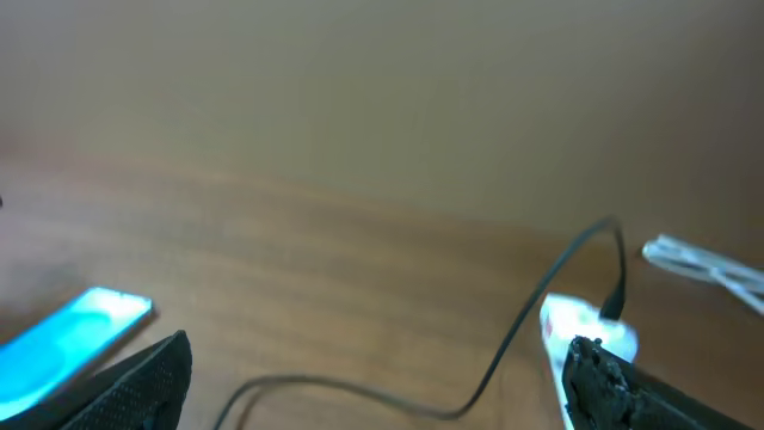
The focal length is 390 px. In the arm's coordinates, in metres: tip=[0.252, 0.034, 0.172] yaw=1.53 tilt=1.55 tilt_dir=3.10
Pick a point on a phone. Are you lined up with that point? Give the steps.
Phone: pixel (49, 354)
Spot straight below the gripper: below the image
Error right in the image ≈ -0.229 m
Error up in the image ≈ 0.143 m
Image right, in the arm's axes = (cos(yaw), sin(yaw)) = (cos(1.53), sin(1.53)) = (0.041, 0.999)
Image up, in the arm's axes = (-sin(yaw), cos(yaw)) = (-0.999, 0.041)
Move = error right × image right + error up × image up = -0.229 × (0.041, 0.999) + 0.143 × (-0.999, 0.041) = (-0.152, -0.223) m
Goal = tip + move = (0.252, 0.034) + (-0.152, -0.223) = (0.100, -0.189) m
Distance to move = √((-0.152)² + (-0.223)²) = 0.270 m
Lined up (within 0.02 m)? 0.270 ≥ 0.02, so no
